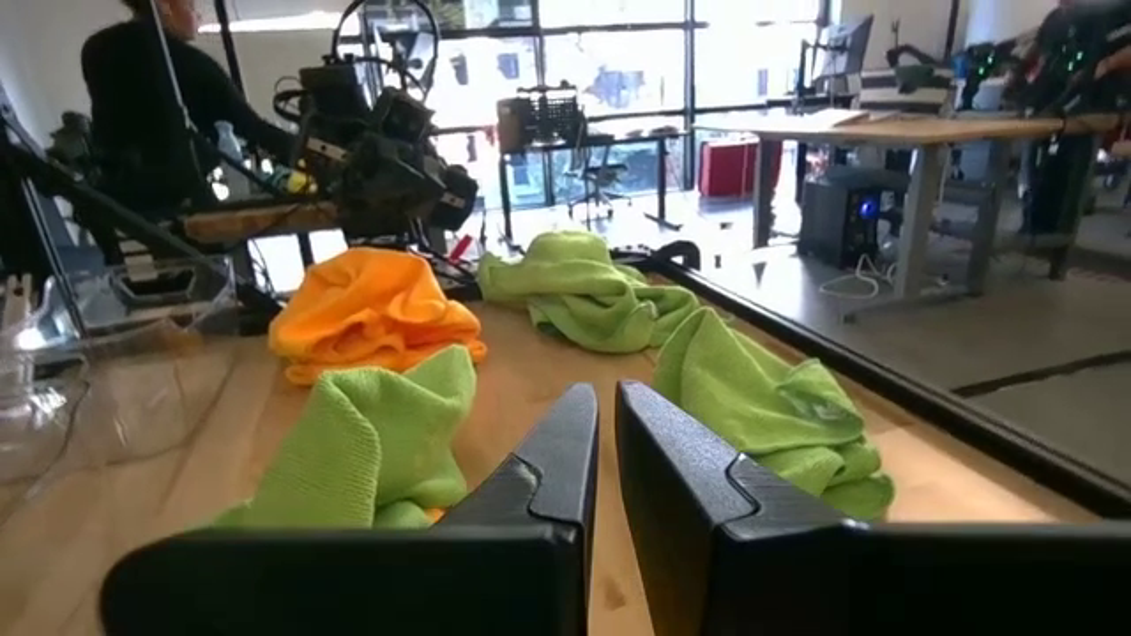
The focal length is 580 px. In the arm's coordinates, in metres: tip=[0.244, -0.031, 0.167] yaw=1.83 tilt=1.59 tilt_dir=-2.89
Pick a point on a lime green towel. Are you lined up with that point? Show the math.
Lime green towel: pixel (363, 469)
Spot straight below the gripper: below the image
Gap right in the image ~ -0.099 m
Gap up in the image ~ 0.109 m
Image right, in the arm's axes = (cos(yaw), sin(yaw)) = (cos(1.83), sin(1.83)) = (-0.256, 0.967)
Image up, in the arm's axes = (-sin(yaw), cos(yaw)) = (-0.967, -0.256)
Move = gap right * image right + gap up * image up = -0.099 * (-0.256, 0.967) + 0.109 * (-0.967, -0.256) = (-0.080, -0.124) m
New position = tip + move = (0.244, -0.031) + (-0.080, -0.124) = (0.164, -0.155) m
Distance to move = sqrt((-0.080)**2 + (-0.124)**2) = 0.148 m
Lined up (within 0.02 m)? 0.148 >= 0.02, so no
